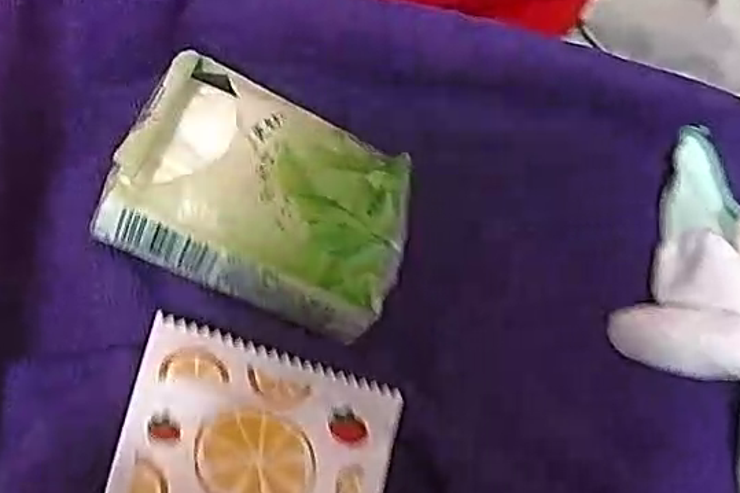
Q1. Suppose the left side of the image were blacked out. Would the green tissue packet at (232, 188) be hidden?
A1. yes

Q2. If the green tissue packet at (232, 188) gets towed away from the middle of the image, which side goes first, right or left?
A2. left

